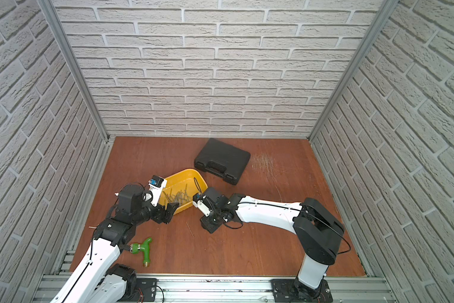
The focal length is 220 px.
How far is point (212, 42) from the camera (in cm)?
87.0
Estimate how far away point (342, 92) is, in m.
0.999
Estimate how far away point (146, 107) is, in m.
1.124
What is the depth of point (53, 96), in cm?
81.4
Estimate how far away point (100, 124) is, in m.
1.174
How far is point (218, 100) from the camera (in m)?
1.085
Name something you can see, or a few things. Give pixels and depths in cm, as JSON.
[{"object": "black plastic tool case", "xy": [229, 162], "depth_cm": 104.3}]
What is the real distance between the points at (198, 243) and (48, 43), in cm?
94.5
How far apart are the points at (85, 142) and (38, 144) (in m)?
0.324
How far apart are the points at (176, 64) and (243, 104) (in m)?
0.389
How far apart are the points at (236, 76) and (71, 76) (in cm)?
72.8
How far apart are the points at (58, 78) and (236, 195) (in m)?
0.814
